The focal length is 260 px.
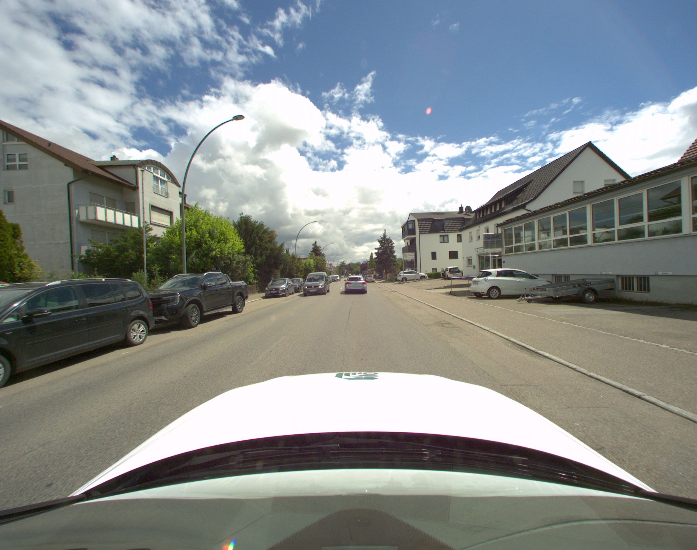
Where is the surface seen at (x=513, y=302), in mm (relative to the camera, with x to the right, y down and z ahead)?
(7143, 1175, 11172)

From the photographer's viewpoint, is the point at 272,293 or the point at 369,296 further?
the point at 272,293

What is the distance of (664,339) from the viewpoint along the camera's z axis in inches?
190

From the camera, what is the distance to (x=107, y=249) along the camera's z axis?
1773 cm

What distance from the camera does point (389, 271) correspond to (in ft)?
220

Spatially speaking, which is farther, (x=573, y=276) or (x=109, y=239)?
(x=109, y=239)

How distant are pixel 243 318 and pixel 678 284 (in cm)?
1527

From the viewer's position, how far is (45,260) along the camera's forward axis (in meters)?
18.7

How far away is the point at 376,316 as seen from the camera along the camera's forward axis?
9621 millimetres

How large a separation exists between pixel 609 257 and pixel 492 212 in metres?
22.4

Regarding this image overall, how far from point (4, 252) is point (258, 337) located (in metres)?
16.3

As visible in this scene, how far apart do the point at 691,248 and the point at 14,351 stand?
55.4ft

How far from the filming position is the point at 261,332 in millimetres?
7209

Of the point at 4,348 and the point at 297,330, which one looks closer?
the point at 4,348

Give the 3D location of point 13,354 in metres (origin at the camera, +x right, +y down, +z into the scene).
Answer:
(-5.18, 1.22, 4.15)

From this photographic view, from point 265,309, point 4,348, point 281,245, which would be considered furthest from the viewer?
point 281,245

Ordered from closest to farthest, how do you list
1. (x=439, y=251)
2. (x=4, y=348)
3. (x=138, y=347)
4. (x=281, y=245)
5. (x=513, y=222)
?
1. (x=4, y=348)
2. (x=138, y=347)
3. (x=513, y=222)
4. (x=281, y=245)
5. (x=439, y=251)

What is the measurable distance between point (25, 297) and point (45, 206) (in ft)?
67.2

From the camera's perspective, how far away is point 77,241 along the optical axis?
1873cm

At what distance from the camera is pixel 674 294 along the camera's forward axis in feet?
28.6

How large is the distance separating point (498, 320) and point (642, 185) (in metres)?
8.22

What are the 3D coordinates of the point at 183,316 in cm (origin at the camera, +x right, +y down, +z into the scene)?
(-518, 130, 831)

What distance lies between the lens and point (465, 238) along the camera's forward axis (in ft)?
120
